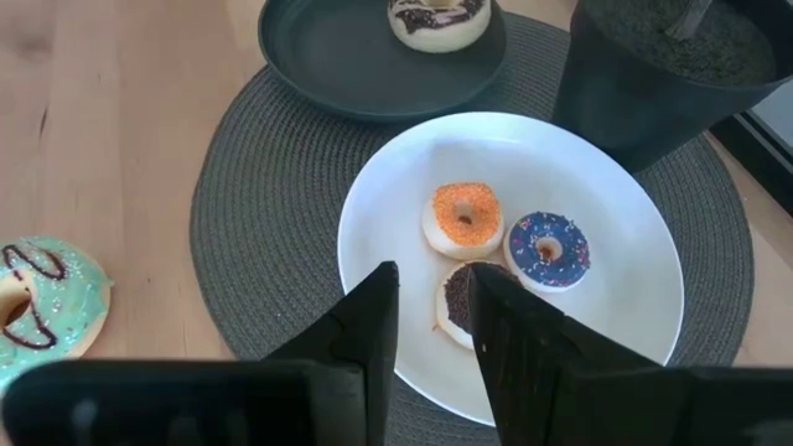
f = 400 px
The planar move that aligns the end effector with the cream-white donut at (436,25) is 0.020m right and 0.090m up.
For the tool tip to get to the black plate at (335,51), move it 0.062m left, 0.072m up and 0.263m forward.
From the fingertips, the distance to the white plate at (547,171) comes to 0.202m.
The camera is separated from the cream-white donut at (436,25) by 0.310m.
